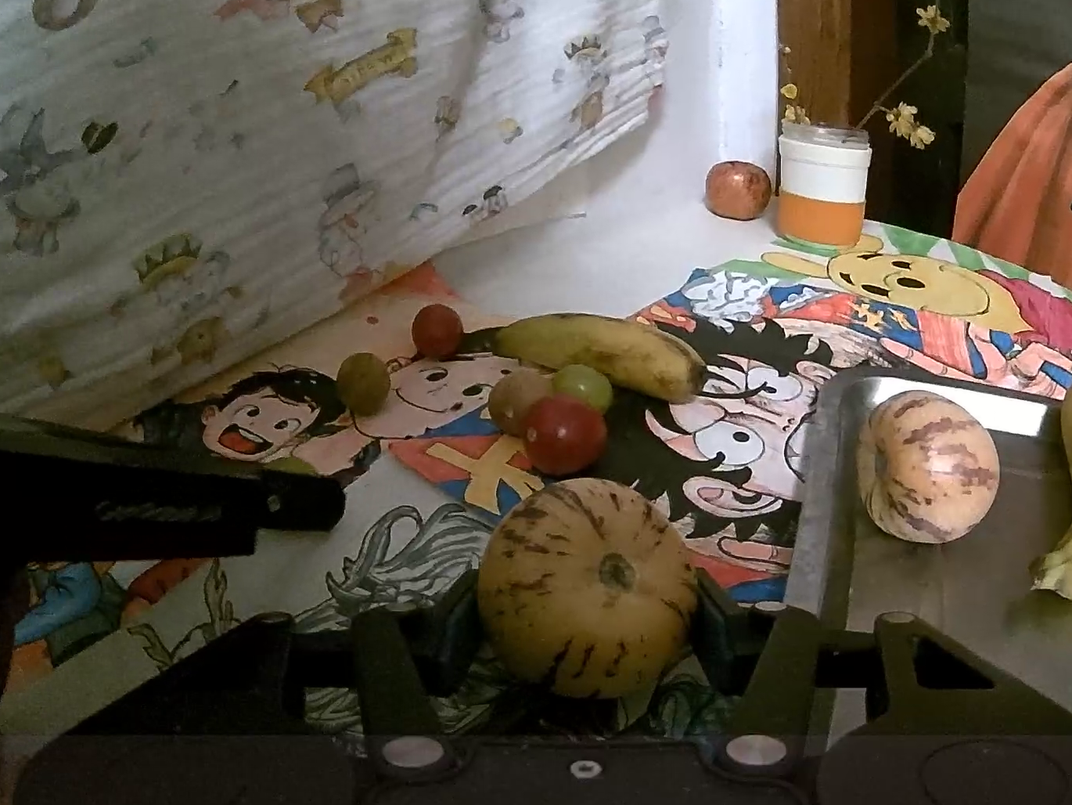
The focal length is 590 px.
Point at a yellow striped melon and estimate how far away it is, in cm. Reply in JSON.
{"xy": [588, 600], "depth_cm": 11.0}
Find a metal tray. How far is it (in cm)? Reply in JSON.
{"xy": [838, 404], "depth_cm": 23.9}
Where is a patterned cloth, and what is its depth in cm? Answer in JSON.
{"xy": [267, 99], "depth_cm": 22.0}
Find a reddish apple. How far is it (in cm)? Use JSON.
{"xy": [738, 190], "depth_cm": 51.5}
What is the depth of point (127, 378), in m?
0.221
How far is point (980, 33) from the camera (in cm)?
45.8
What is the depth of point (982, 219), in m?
0.591
